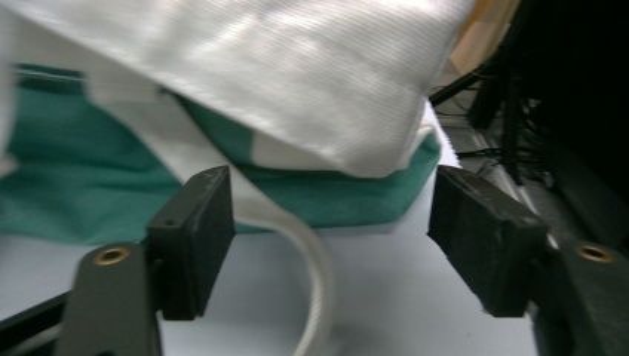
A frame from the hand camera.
Question: Which is farther out, the spot at 543,52 or the green cloth @ 76,195?
Answer: spot at 543,52

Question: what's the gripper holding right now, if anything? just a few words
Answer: nothing, it's open

Question: Pick the nearer of the spot at 524,111 and the spot at 468,263.
Answer: spot at 468,263

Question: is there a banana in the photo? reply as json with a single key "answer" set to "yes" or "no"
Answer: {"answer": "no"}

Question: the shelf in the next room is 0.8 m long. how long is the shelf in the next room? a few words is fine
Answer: 0.8 m long

Question: Could you estimate how far the spot at 524,200 is from the camera? I need it in cm. Leave out the unit.
Answer: 116.5

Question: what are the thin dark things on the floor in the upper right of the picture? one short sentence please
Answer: they look like black cables.

